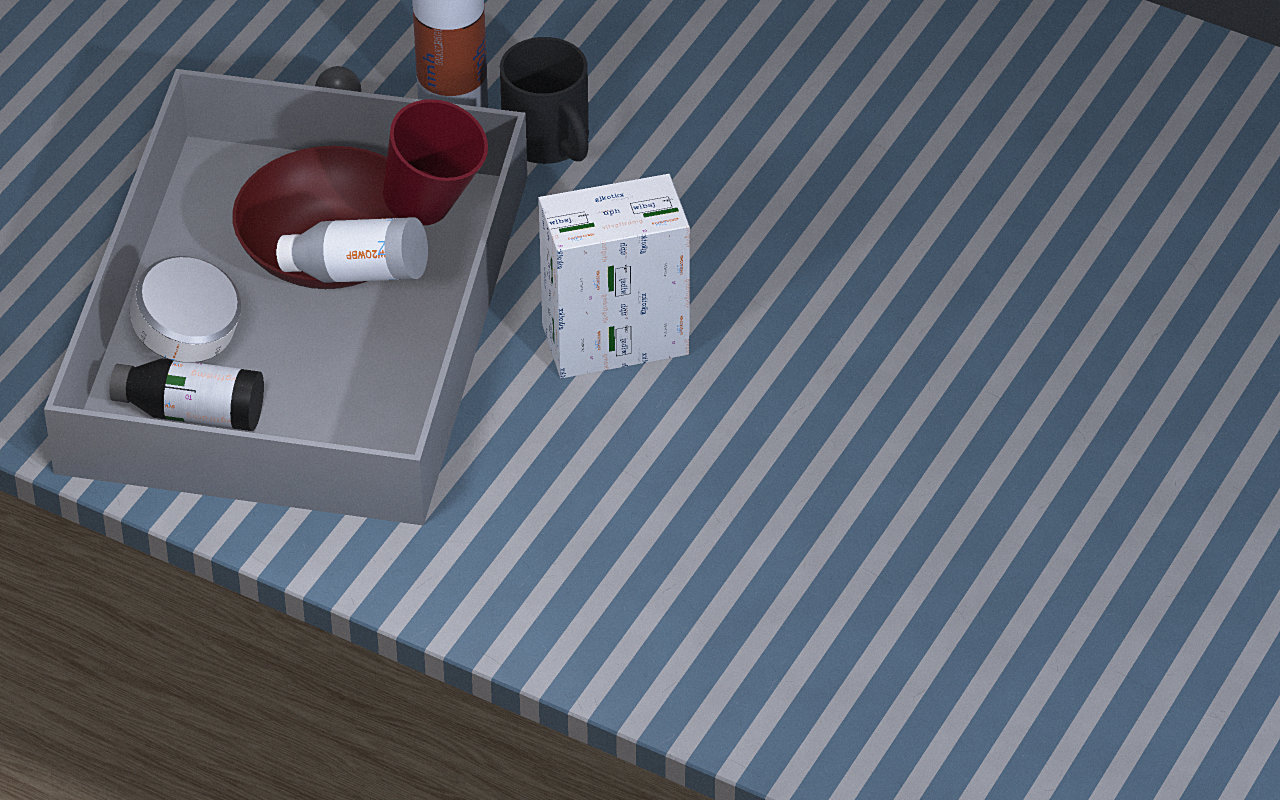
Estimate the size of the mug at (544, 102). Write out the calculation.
Real size ~ 10.7 cm
Edges: (543, 37), (545, 163)
Size in pixels = sqrt((545 - 543)**2 + (163 - 37)**2) = 126 px
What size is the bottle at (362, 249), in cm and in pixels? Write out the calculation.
Real size ~ 12.4 cm
Edges: (277, 253), (427, 247)
Size in pixels = sqrt((427 - 277)**2 + (253 - 247)**2) = 150 px
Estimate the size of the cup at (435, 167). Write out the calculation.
Real size ~ 10.0 cm
Edges: (429, 224), (443, 101)
Size in pixels = sqrt((443 - 429)**2 + (224 - 101)**2) = 124 px
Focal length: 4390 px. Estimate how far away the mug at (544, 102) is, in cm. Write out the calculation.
Depth = focal length * real size / size in pixels = 4390 * 10.7 / 126 = 372.8 cm
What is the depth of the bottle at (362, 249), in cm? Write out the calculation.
Depth = focal length * real size / size in pixels = 4390 * 12.4 / 150 = 362.9 cm
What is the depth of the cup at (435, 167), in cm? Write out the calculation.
Depth = focal length * real size / size in pixels = 4390 * 10.0 / 124 = 354.0 cm
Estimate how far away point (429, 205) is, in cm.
356.6
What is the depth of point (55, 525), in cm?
447.7
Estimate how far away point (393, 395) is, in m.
3.527
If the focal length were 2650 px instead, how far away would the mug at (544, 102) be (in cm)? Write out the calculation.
Depth = focal length * real size / size in pixels = 2650 * 10.7 / 126 = 225.0 cm
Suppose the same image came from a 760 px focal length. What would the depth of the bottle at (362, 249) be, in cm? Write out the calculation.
Depth = focal length * real size / size in pixels = 760 * 12.4 / 150 = 62.8 cm
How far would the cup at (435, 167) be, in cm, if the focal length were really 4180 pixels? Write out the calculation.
Depth = focal length * real size / size in pixels = 4180 * 10.0 / 124 = 337.1 cm
